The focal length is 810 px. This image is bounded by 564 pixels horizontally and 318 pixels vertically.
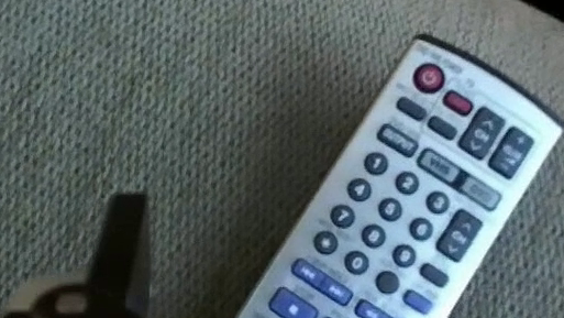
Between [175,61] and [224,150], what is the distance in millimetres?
32

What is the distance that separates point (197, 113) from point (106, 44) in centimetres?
3.6

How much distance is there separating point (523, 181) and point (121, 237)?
0.444 feet

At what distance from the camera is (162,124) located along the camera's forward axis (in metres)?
0.248

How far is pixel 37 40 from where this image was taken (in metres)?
0.245

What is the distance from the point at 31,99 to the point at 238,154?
0.066m

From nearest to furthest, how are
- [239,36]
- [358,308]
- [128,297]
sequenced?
[128,297] < [358,308] < [239,36]

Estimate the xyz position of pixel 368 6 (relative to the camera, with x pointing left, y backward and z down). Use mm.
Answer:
(-30, -280, -53)

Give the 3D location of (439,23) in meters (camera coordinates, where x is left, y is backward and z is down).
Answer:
(-0.054, -0.284, -0.047)

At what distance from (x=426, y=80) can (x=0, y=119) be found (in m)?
0.127

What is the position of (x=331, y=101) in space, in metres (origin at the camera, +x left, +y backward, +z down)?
(-0.015, -0.259, -0.018)

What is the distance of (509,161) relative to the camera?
230 mm

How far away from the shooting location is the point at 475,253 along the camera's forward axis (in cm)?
23.0

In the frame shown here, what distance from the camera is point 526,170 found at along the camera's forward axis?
23.2 centimetres

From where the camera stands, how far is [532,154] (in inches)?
9.12

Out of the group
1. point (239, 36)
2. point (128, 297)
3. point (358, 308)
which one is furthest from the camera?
point (239, 36)

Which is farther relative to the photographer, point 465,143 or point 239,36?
point 239,36

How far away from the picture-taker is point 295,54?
0.857 ft

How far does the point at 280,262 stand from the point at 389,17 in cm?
10.1

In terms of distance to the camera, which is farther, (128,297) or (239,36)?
(239,36)

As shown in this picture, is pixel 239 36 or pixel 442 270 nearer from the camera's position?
pixel 442 270

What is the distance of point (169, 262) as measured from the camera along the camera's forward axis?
9.63 inches

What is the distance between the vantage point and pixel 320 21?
0.269 meters
